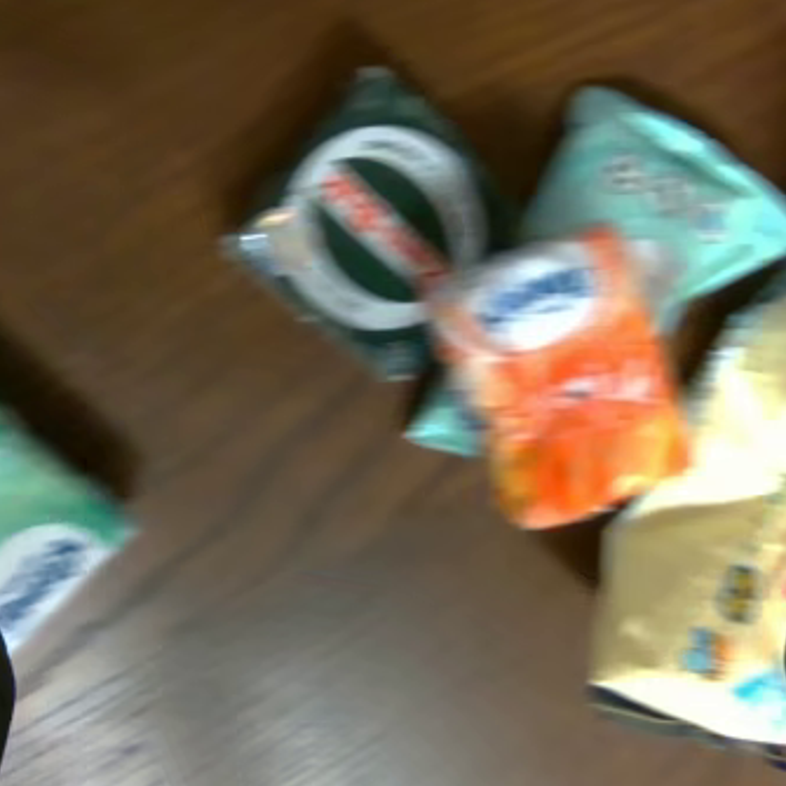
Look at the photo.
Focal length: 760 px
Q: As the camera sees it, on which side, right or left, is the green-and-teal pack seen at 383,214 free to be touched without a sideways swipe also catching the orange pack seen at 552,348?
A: Left.
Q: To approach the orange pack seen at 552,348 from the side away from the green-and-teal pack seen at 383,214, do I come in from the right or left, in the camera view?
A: Right.
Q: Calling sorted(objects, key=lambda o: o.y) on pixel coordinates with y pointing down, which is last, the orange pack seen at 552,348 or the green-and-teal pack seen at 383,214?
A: The orange pack.
